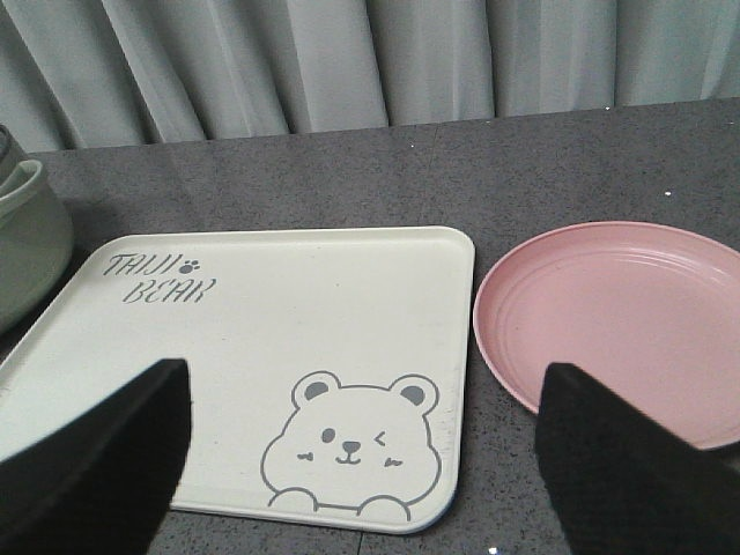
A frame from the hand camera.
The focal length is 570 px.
Q1. Say right or left: where are the gripper jaws relative to the tray at (322, 338) in the photo?
A1. right

Q2. left or right: gripper position relative to the small round pink plate at (633, 301) in the image?
A2. left

Q3. Is the gripper's fingertip position short of the tray at (322, 338) after moving 100 mm forward? Return a boolean.
A3. true

